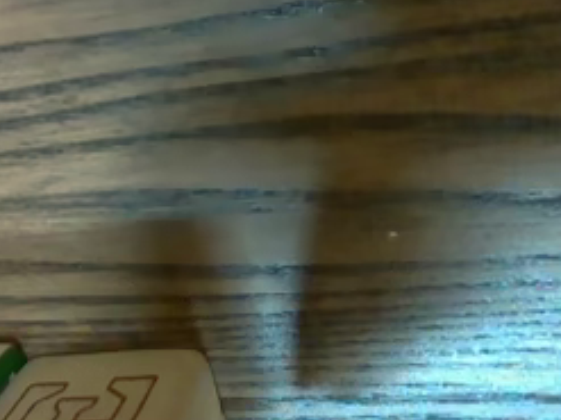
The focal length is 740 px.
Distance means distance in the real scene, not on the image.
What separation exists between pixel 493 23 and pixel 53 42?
0.052 meters

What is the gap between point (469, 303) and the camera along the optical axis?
0.096 metres

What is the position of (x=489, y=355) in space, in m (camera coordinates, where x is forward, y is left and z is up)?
(0.099, -0.028, -0.020)

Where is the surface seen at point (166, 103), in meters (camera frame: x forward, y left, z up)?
(0.093, 0.014, 0.013)

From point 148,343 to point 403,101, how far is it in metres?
0.052

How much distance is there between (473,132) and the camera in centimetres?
8.7

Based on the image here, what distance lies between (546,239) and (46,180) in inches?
2.58

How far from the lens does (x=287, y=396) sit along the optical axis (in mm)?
108

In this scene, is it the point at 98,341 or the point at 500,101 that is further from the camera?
the point at 98,341

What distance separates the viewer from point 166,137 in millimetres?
94

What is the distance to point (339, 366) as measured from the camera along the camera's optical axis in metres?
0.104

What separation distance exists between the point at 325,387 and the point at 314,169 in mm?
34

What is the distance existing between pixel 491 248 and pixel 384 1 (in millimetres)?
33

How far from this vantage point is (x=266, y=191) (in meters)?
0.095

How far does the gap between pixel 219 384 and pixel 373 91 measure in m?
0.050

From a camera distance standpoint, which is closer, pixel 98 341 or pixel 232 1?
pixel 232 1

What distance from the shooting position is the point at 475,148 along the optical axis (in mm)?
88

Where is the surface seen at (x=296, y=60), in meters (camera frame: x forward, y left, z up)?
(0.087, -0.002, 0.017)

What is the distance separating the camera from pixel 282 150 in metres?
0.092

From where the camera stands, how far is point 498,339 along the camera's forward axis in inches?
3.84
